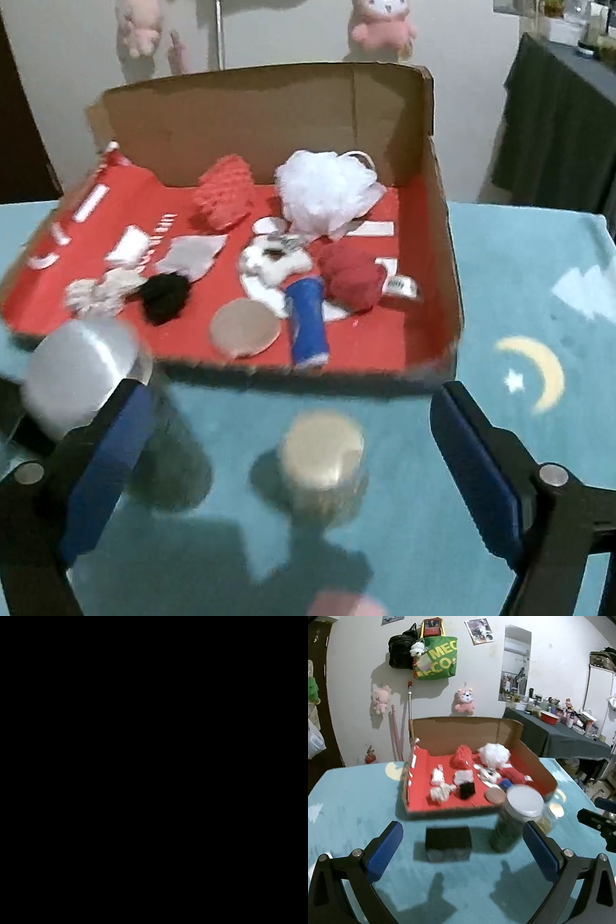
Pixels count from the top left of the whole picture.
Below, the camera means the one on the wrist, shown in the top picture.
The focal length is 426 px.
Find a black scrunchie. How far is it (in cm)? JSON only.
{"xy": [165, 297], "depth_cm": 31.9}
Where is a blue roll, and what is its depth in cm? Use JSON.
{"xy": [308, 320], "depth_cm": 29.7}
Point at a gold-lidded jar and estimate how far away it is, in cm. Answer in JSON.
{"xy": [323, 448], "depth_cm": 17.0}
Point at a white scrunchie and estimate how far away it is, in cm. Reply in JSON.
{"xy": [103, 293], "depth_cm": 33.5}
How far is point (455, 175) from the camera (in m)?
1.354
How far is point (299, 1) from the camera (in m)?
1.054
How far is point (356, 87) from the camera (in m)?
0.371
